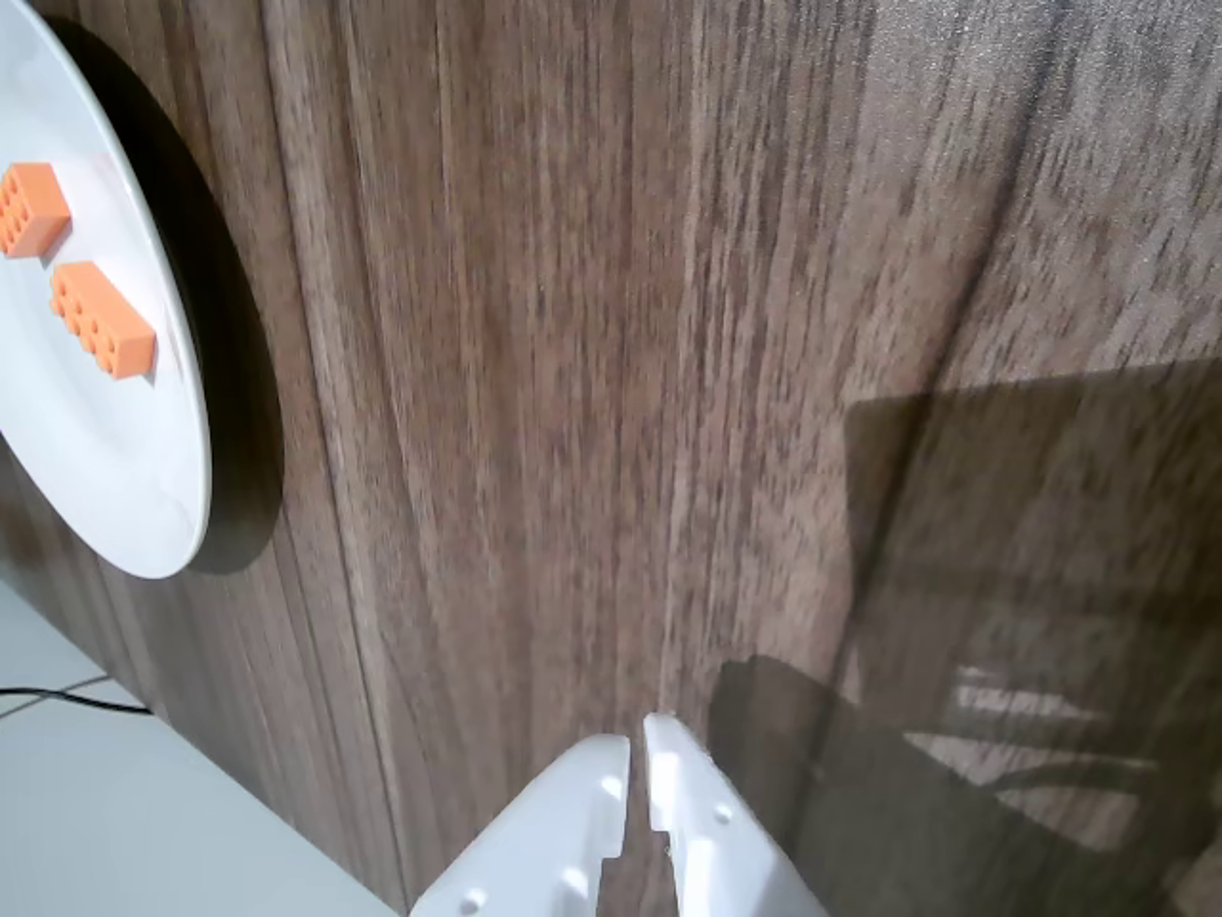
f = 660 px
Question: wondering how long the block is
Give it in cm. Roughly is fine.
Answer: roughly 4 cm

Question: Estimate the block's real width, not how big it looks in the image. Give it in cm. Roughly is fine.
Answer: roughly 2 cm

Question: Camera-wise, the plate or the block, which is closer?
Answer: the block

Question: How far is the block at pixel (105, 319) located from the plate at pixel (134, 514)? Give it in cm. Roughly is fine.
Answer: roughly 8 cm

